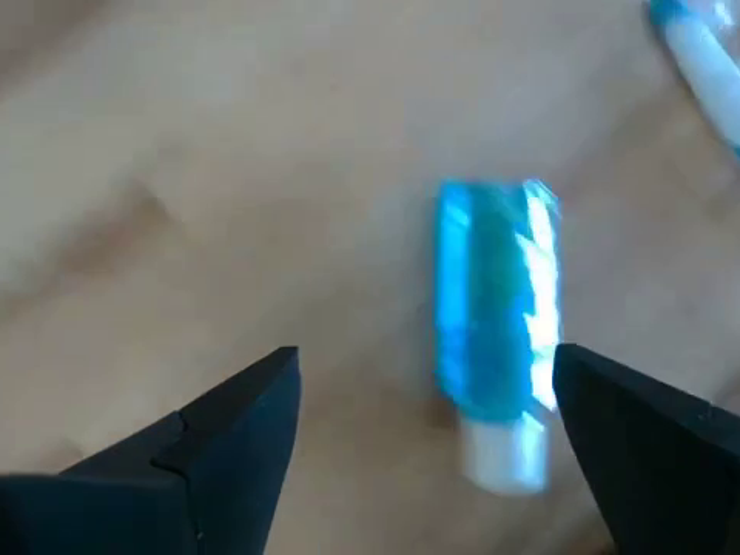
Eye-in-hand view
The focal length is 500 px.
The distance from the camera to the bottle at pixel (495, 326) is 5.0 inches.
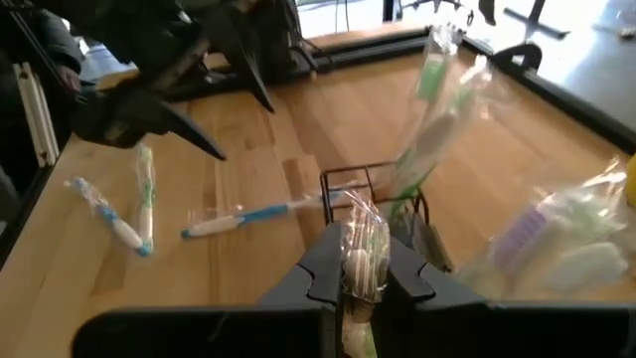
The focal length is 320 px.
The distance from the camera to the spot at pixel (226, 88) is 22.1 inches.
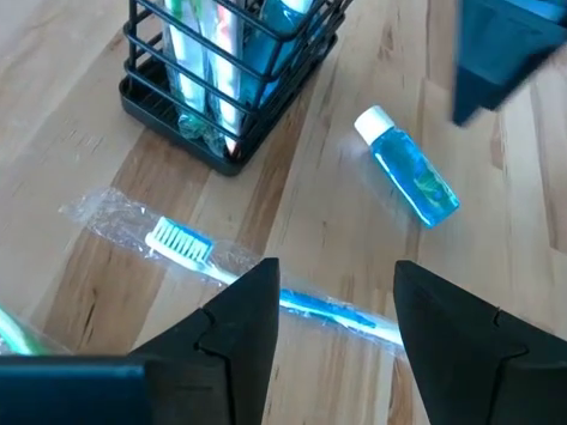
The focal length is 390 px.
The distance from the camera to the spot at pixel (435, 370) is 3.1 inches.
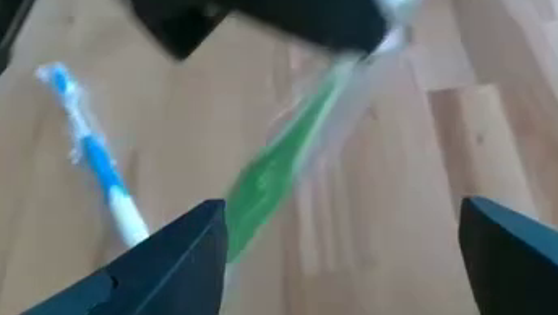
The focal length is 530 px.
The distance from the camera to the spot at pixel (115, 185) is 12.8 inches.
